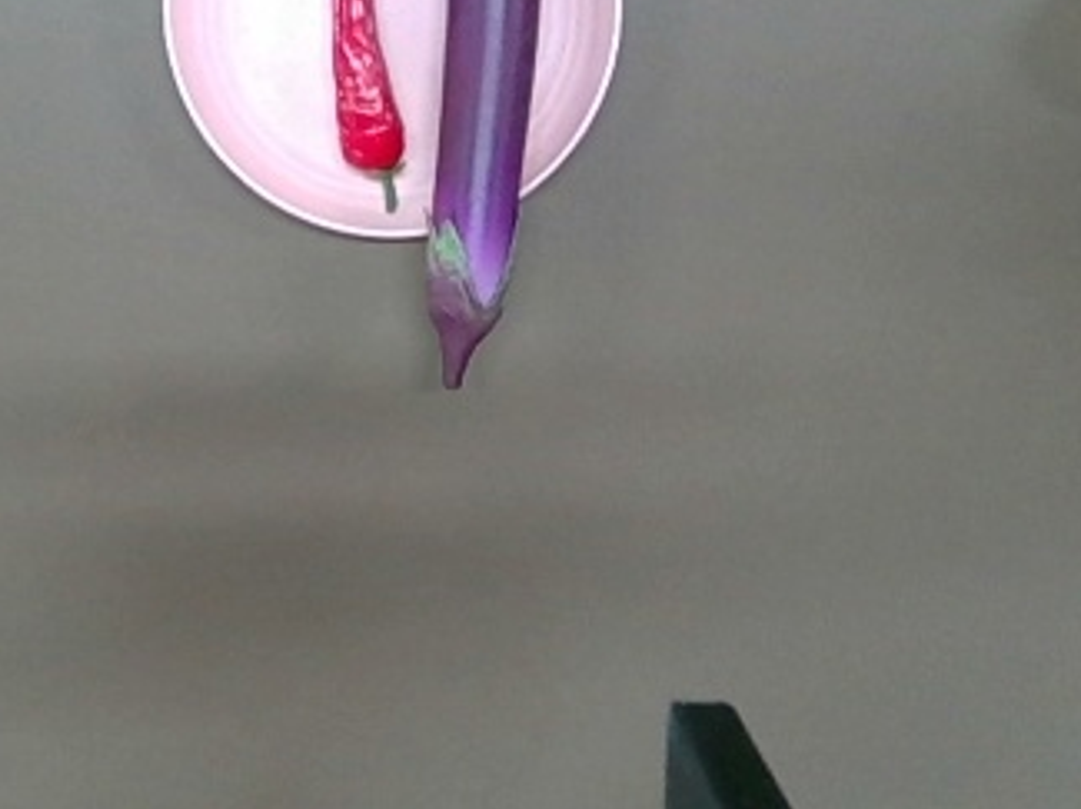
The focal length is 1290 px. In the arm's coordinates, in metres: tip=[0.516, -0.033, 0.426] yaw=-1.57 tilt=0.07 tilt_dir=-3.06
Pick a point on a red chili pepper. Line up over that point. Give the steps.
Red chili pepper: pixel (374, 134)
Spot straight below the gripper: (345, 235)
Error right in the image ≈ 0.014 m
Error up in the image ≈ 0.045 m
Image right, in the arm's axes = (cos(yaw), sin(yaw)) = (cos(-1.57), sin(-1.57)) = (0.001, -1.000)
Image up, in the arm's axes = (-sin(yaw), cos(yaw)) = (1.000, 0.001)
Move = error right × image right + error up × image up = 0.014 × (0.001, -1.000) + 0.045 × (1.000, 0.001) = (0.045, -0.014) m
Target = tip + move = (0.516, -0.033) + (0.045, -0.014) = (0.561, -0.047) m
Length of the move = √(0.045² + (-0.014)²) = 0.047 m
Already lined up (within 0.02 m)? 0.047 ≥ 0.02, so no
